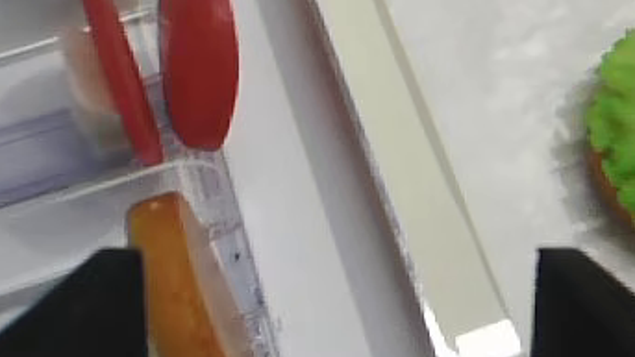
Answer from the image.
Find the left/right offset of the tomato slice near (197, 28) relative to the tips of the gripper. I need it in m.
0.050 to the left
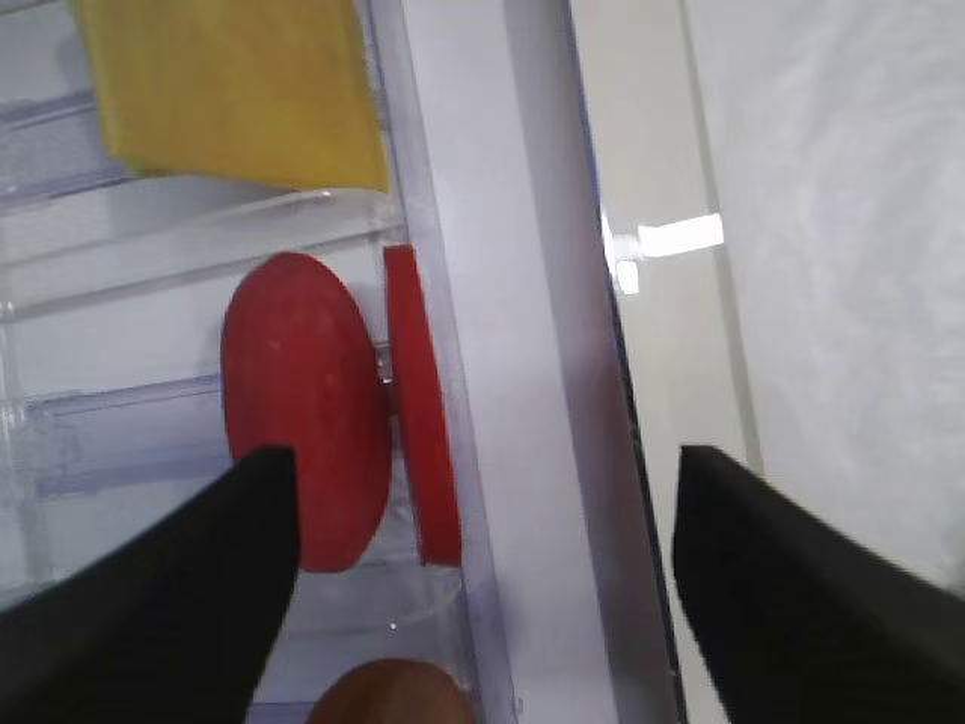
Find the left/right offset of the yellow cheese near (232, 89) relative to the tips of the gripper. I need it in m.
0.064 to the left
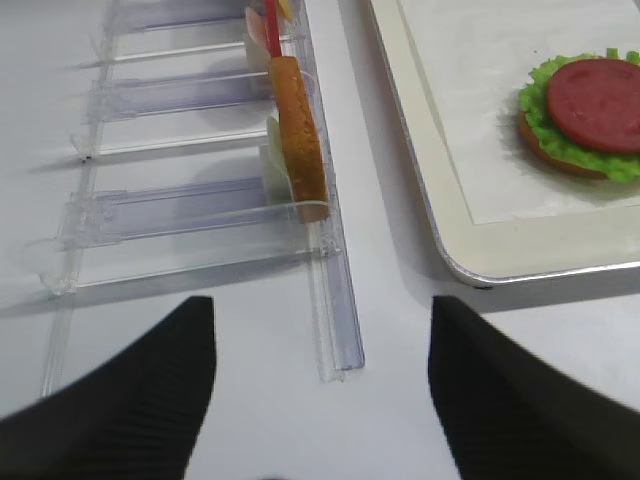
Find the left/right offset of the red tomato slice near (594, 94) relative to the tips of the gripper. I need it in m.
0.188 to the right
